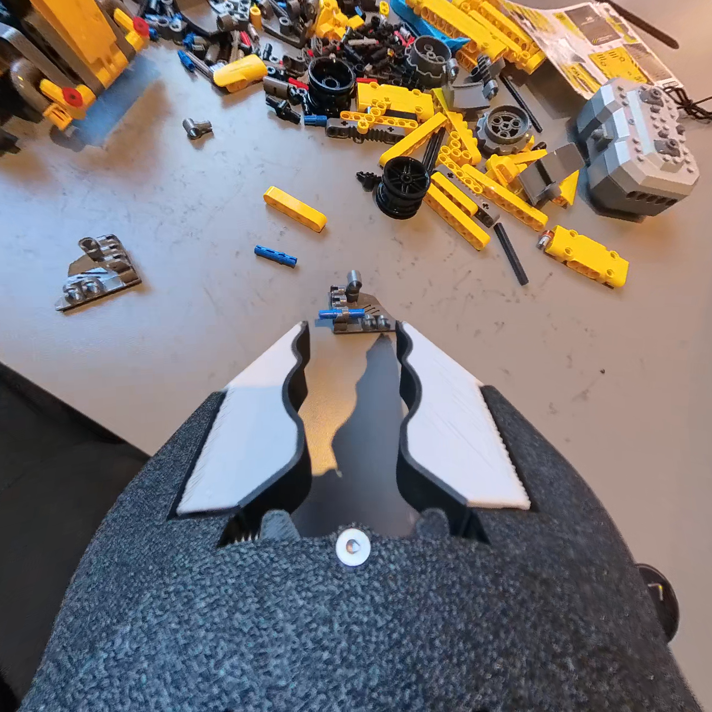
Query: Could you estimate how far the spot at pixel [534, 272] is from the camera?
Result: 20 centimetres.
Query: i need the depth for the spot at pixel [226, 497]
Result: 6 centimetres.
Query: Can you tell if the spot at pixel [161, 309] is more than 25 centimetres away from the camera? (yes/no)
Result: No.
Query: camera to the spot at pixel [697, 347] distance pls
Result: 21 centimetres.
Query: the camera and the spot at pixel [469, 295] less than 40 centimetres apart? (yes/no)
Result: Yes.
